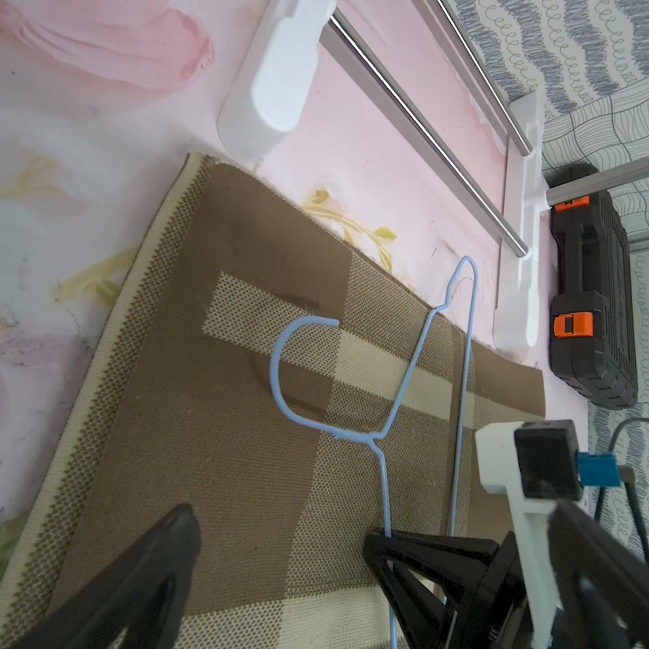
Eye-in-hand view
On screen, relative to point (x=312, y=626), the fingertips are higher.
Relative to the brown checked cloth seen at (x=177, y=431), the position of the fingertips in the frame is lower.
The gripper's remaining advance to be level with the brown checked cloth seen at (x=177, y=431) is 6.7 cm.
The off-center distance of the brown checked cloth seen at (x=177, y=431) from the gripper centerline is 9.2 cm left.
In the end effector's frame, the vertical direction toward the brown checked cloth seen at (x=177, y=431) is down.
